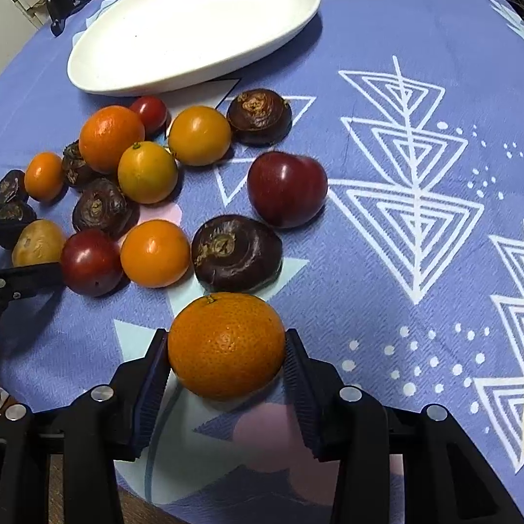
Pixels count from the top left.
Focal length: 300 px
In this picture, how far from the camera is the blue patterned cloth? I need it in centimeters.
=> About 12.8cm.
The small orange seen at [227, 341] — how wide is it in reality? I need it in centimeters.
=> About 4.2cm.
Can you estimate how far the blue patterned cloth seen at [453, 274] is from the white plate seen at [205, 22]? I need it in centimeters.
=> About 30.2cm.
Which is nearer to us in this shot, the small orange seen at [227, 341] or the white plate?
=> The small orange.
